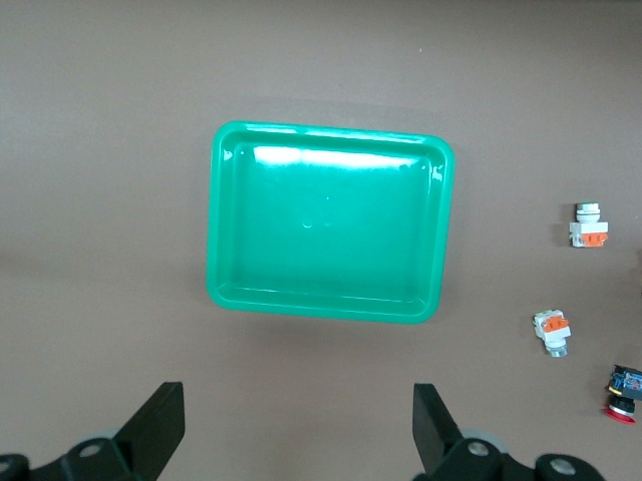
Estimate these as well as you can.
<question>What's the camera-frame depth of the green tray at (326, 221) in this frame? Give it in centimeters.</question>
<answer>56.8 cm</answer>
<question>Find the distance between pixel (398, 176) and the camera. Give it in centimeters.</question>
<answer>55.9 cm</answer>
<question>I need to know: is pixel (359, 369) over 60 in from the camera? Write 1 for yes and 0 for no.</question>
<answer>0</answer>
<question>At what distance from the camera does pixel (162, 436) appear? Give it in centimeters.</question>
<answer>13.0 cm</answer>
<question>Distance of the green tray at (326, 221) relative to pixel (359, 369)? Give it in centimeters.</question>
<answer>23.1 cm</answer>
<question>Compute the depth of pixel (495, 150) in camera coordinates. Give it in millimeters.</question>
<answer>553 mm</answer>
